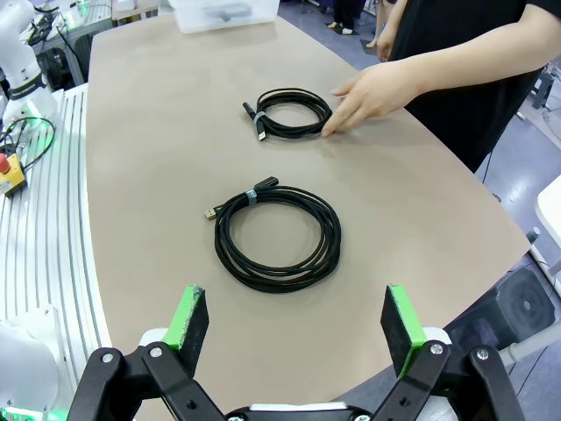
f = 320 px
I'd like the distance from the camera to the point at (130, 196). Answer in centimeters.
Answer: 42.2 centimeters from the camera.
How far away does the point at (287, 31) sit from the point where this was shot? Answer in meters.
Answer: That's 0.799 meters.
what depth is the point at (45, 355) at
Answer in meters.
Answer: Its depth is about 0.374 meters.
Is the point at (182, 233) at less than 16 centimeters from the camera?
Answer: no
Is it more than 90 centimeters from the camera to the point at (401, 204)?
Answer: no
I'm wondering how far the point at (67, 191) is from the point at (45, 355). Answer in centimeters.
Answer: roughly 38.3 centimeters
